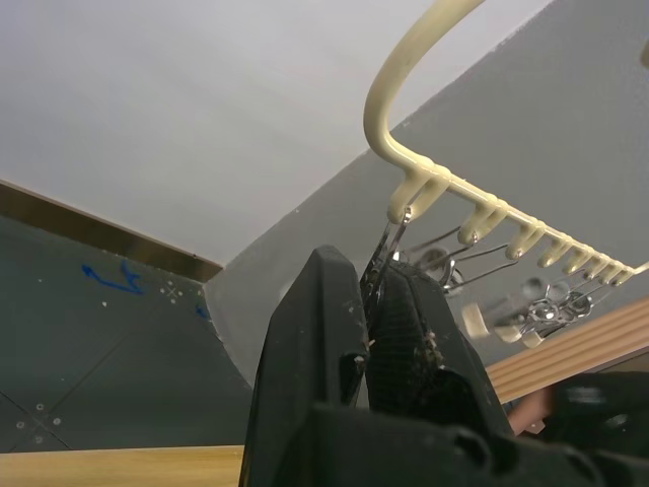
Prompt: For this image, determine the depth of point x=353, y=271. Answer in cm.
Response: 7.9 cm

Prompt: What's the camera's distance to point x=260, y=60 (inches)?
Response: 26.7 in

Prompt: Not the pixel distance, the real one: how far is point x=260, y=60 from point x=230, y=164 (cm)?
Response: 24.3 cm

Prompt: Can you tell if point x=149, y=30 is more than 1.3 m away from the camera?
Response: No

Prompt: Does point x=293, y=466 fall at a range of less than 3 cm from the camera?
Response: No

